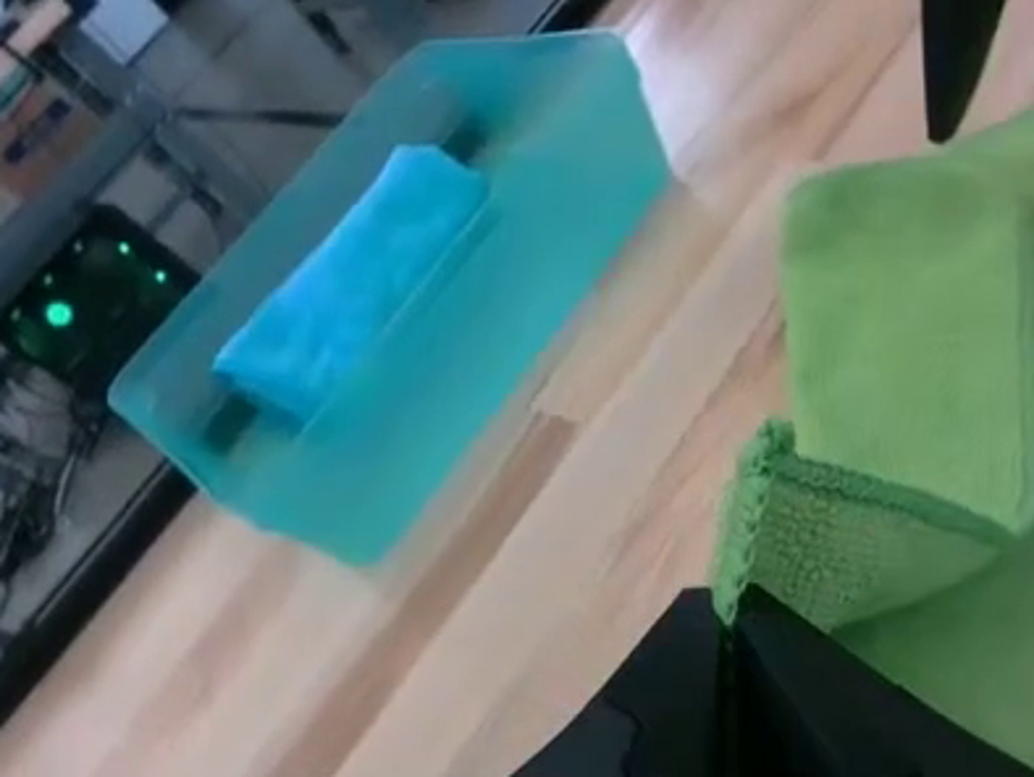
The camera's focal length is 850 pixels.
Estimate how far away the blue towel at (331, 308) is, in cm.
43.6
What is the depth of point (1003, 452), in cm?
24.3
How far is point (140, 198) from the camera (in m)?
2.65
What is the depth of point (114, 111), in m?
2.48
